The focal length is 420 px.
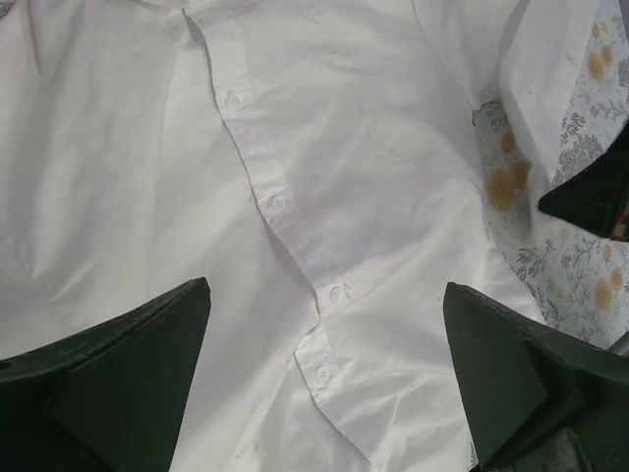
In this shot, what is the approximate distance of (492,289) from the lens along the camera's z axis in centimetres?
39.7

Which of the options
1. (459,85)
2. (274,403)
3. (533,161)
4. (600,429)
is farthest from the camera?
(533,161)

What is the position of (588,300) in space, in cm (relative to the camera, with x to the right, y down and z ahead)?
(33.1, 7.8, 49.3)

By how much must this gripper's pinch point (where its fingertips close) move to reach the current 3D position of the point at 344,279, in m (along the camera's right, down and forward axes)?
(0.016, 0.009, 0.138)

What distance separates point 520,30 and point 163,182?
436 mm

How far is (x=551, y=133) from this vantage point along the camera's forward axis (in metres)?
0.457

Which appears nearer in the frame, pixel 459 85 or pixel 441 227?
pixel 441 227

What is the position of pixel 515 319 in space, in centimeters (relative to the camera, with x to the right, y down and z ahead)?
(5.0, 2.1, 10.2)

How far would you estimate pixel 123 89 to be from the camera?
0.801 ft

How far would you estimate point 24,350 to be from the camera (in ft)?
0.681

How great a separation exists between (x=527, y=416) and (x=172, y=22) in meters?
0.287

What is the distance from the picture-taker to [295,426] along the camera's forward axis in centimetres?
29.6

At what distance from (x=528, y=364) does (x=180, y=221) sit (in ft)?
0.779

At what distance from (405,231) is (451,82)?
0.170 meters

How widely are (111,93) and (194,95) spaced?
0.200 feet

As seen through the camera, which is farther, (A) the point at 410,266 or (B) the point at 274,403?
(A) the point at 410,266

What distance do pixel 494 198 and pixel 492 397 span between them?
0.364 m

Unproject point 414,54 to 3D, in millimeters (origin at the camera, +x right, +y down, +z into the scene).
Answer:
(90, -164, 379)

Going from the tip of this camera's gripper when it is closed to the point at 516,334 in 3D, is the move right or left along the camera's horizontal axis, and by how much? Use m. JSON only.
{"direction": "right", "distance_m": 0.041}

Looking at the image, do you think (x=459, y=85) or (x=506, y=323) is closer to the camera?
(x=506, y=323)

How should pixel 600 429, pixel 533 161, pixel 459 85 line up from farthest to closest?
1. pixel 533 161
2. pixel 459 85
3. pixel 600 429

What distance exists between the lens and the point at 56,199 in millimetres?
232

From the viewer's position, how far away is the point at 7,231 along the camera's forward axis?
228 mm

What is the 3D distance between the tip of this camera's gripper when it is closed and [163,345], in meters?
0.058

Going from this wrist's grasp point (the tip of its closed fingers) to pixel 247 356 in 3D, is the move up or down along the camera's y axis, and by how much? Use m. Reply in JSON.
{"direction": "down", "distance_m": 0.053}

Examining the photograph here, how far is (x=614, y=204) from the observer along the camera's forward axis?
304mm

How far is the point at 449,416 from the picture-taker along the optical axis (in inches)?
14.17
